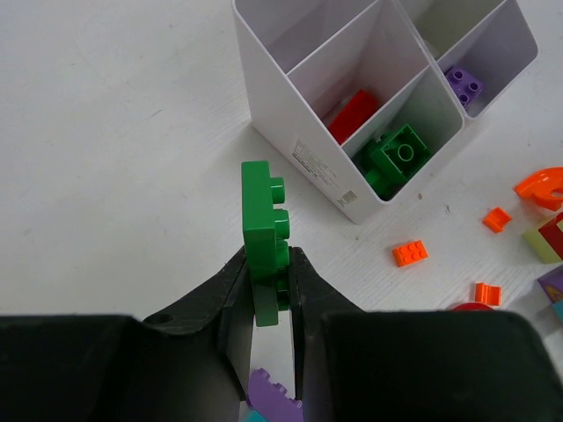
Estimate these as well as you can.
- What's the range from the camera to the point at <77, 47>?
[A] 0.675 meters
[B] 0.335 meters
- B
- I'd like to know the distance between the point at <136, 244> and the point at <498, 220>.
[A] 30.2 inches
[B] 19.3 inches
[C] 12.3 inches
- C
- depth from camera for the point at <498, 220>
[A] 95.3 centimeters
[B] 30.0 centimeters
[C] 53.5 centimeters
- B
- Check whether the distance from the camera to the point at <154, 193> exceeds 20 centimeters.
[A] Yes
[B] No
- A
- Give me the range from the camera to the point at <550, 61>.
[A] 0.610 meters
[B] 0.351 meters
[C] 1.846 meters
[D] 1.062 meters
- B
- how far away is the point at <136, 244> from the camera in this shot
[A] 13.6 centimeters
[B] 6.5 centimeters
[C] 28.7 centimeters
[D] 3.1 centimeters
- C
